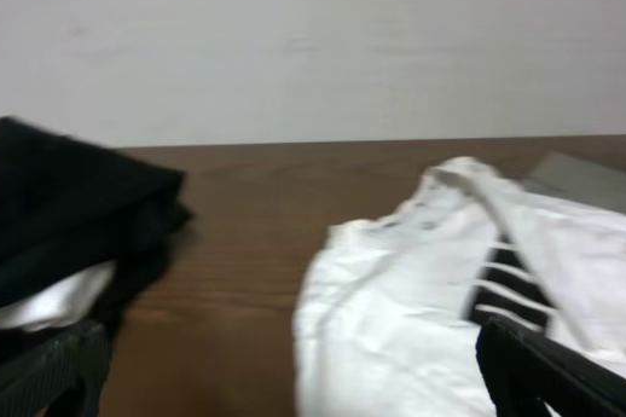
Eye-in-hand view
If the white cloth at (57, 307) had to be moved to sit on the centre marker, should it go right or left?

right

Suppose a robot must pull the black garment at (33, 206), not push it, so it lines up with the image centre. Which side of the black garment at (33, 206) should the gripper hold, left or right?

right

